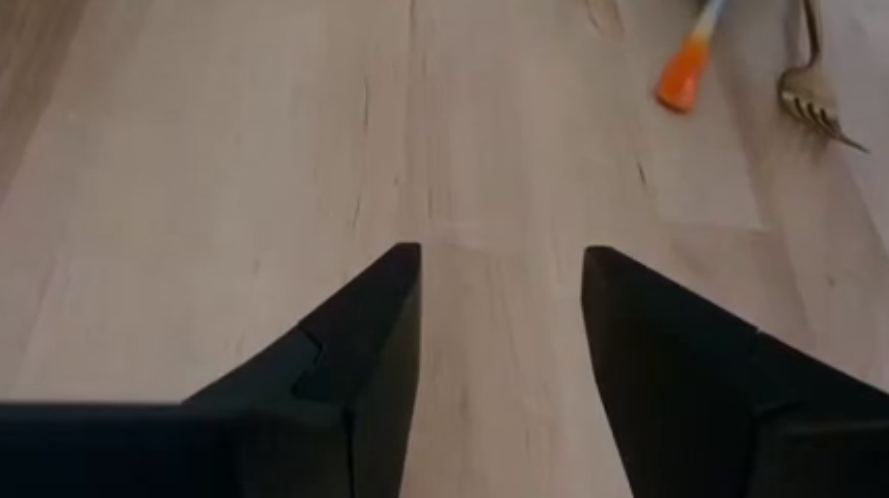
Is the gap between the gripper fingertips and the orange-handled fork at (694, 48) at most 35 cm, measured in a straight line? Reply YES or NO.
YES
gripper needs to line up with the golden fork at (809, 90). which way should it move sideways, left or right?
Right
